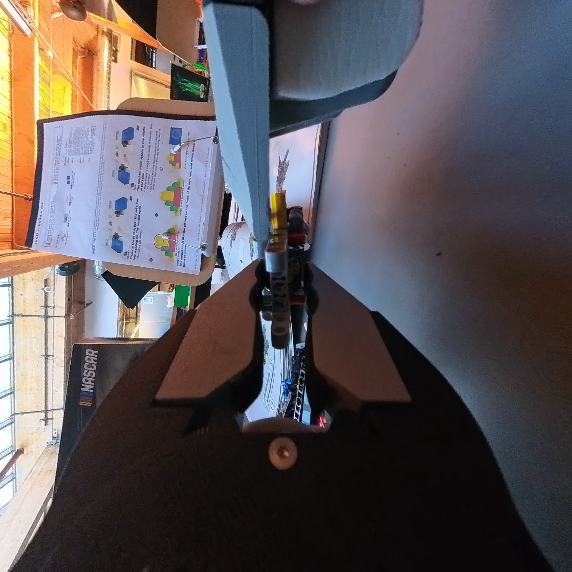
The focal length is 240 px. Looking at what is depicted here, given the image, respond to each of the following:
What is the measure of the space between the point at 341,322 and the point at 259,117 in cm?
7.2

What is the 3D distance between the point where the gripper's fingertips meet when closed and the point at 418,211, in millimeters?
78

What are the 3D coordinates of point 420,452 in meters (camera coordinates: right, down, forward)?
(0.030, 0.037, 0.053)

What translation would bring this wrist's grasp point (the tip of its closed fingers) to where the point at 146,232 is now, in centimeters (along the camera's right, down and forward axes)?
(-26.9, -8.9, 31.1)

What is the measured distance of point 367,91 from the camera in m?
0.080

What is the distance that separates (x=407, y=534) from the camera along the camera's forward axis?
40 millimetres

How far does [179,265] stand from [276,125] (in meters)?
0.427

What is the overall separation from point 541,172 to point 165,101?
57.2cm

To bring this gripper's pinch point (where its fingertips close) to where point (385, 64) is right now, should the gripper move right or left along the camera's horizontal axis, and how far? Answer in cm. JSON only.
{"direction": "right", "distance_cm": 3.0}

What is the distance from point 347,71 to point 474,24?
0.090m

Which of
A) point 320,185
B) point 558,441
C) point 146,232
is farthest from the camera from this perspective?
point 146,232

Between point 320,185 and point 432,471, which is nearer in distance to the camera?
point 432,471

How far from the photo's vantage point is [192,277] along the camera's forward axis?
1.506ft

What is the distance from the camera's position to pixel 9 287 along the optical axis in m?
4.911

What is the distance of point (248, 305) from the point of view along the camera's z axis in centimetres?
9.7

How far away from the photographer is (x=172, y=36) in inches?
55.42

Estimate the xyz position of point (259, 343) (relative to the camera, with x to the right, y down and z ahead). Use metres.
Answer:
(-0.009, 0.019, 0.080)

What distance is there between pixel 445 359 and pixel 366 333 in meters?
0.049

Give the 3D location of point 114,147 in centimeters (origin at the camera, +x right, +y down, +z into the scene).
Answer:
(-33.2, -26.9, 46.6)

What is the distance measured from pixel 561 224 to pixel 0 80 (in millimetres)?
6252

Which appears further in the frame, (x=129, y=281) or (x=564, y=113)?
(x=129, y=281)

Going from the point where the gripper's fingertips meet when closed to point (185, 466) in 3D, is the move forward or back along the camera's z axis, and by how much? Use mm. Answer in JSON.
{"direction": "back", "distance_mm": 104}

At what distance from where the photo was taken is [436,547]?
0.039 m

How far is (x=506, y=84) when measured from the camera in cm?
9.4

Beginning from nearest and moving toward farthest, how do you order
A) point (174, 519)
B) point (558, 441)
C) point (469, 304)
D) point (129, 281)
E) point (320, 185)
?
point (174, 519) → point (558, 441) → point (469, 304) → point (320, 185) → point (129, 281)

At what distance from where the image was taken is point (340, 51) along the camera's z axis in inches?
2.74

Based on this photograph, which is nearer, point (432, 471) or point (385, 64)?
point (432, 471)
